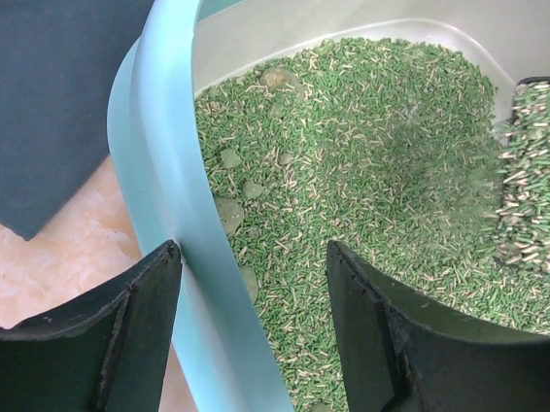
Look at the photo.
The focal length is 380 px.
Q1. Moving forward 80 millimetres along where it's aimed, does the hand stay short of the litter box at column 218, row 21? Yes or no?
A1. yes

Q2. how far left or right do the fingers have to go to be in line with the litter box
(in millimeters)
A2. left by 23 millimetres

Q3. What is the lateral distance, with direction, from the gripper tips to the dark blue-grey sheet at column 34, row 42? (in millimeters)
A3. left by 153 millimetres

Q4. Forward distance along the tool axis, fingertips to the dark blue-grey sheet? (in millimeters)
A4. 170 millimetres

